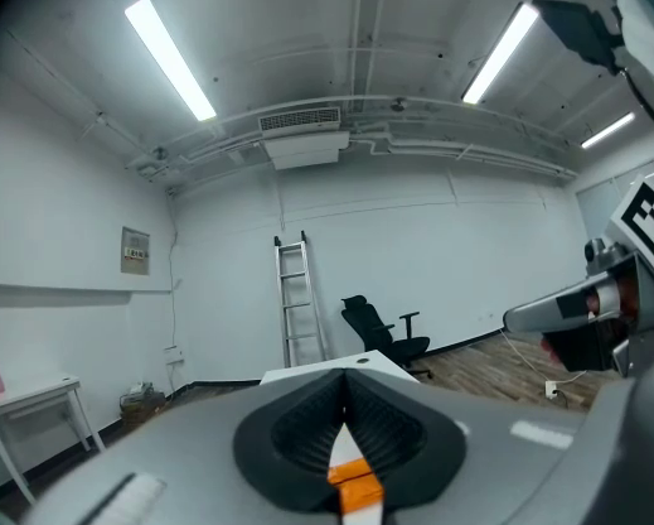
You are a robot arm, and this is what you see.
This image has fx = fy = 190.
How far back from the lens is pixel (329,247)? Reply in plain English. From where the picture was taken, pixel (329,247) is about 222.7 centimeters away.
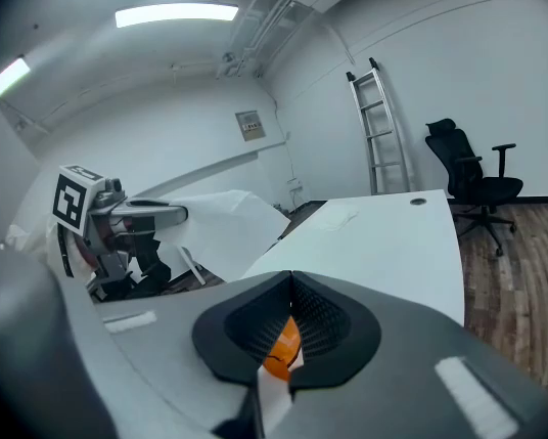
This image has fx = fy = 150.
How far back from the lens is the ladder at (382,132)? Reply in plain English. From where the picture was taken, the ladder at (382,132) is about 117.5 centimeters away.
